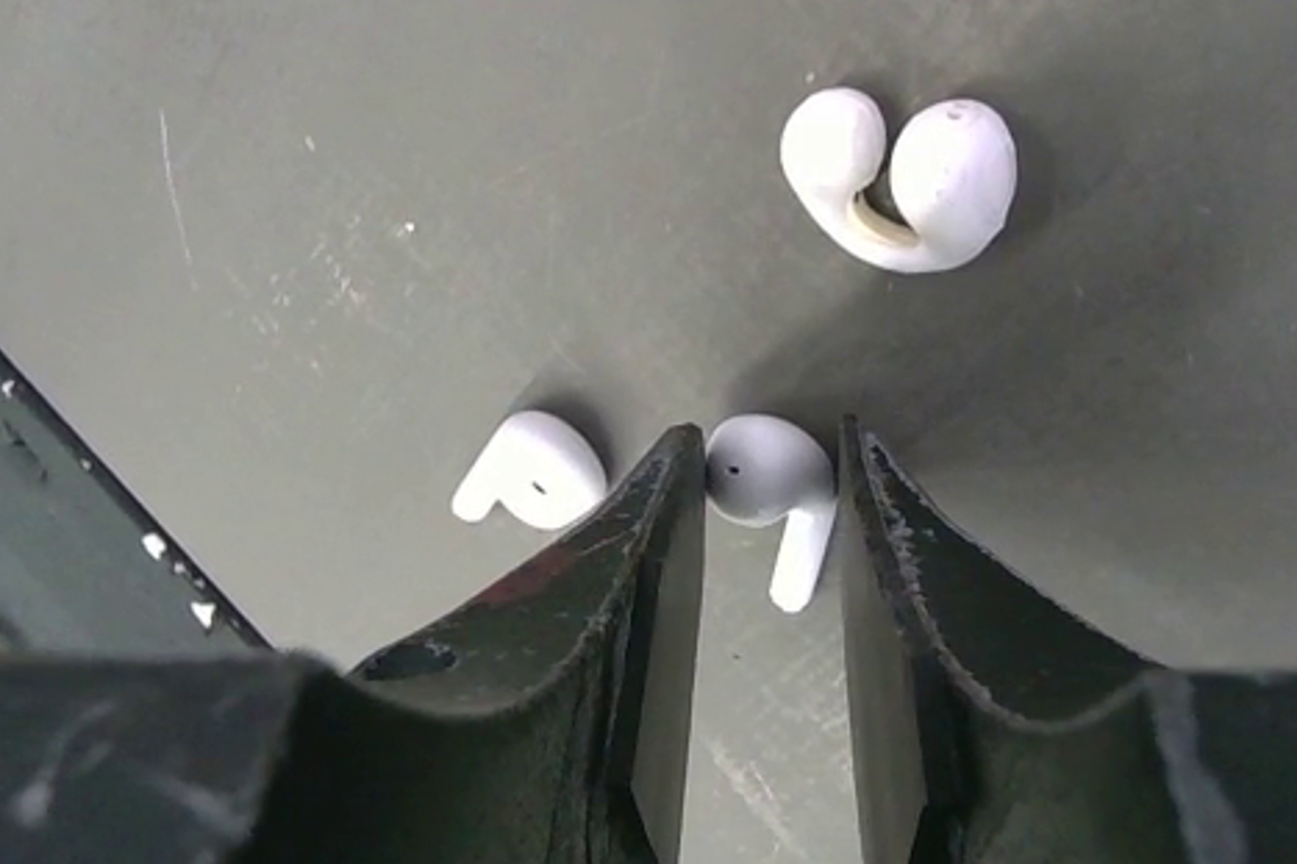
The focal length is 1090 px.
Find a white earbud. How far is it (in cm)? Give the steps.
Location: (954, 168)
Edges: (784, 170), (1013, 194)
Span in pixels = √((1013 - 784)² + (194 - 170)²) = 230 px
Physical span ≈ 2.7 cm
Depth = focal length × physical span / span in pixels = 1090 × 2.7 / 230 = 12.8 cm
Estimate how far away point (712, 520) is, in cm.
16.4
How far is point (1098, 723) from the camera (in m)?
0.040
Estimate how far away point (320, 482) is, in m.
0.195
